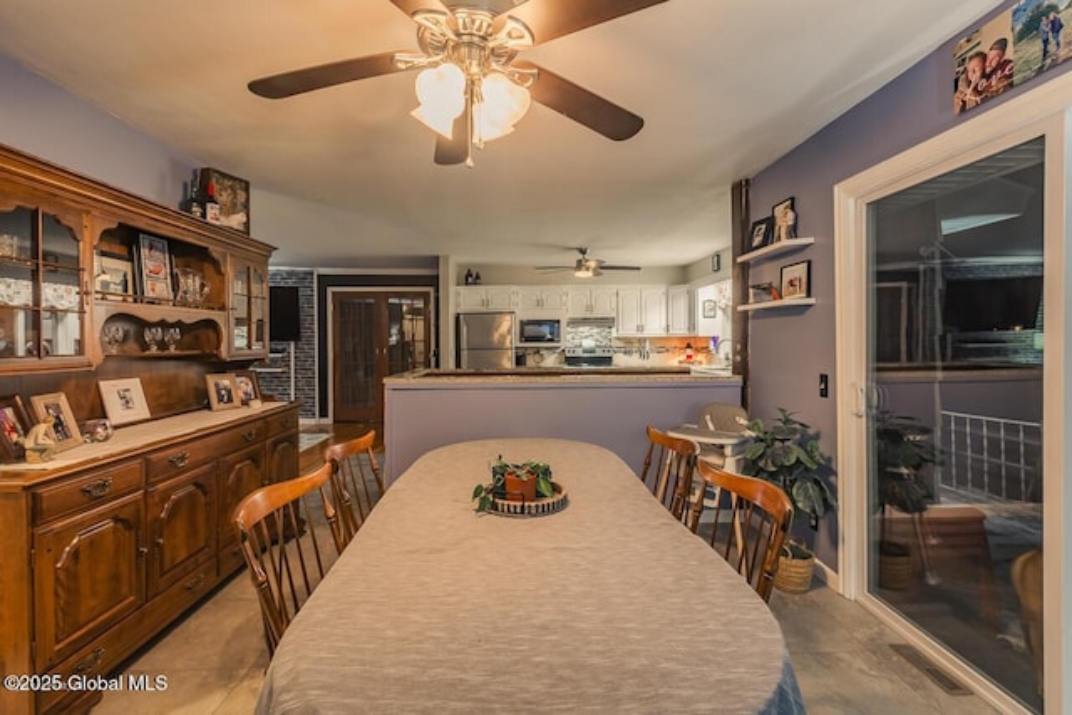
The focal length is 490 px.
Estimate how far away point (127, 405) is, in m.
2.396
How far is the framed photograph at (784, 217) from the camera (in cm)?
284.4
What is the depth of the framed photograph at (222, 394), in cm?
299.2
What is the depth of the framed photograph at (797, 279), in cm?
277.5
